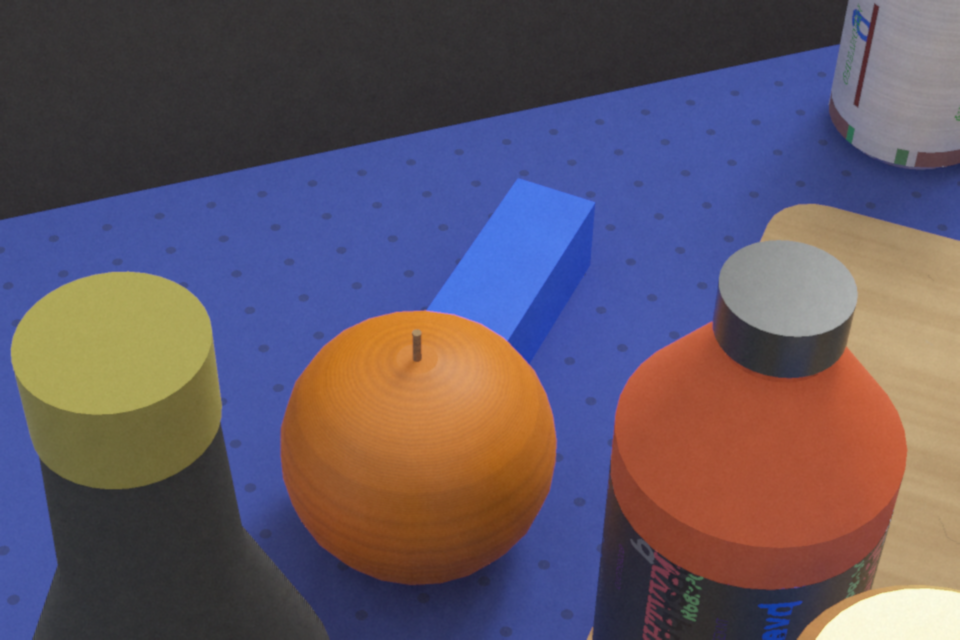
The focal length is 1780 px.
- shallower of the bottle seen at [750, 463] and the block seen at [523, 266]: the bottle
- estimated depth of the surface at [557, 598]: 20 inches
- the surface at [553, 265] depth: 23 inches
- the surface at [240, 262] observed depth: 24 inches
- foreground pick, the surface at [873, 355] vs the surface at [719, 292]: the surface at [719, 292]
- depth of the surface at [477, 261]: 23 inches
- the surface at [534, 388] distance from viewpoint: 20 inches
